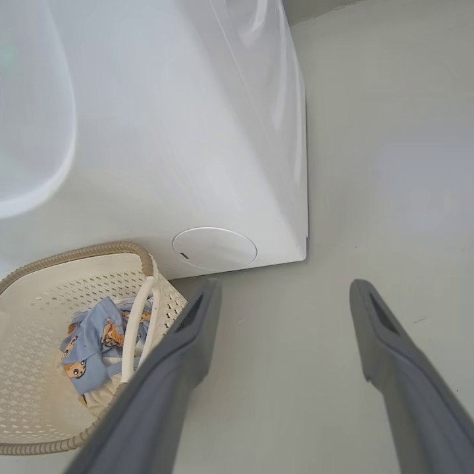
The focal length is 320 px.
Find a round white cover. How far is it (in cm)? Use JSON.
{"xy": [214, 247], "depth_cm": 41.4}
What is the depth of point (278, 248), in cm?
41.3
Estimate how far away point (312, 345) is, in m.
0.397
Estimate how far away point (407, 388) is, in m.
0.064
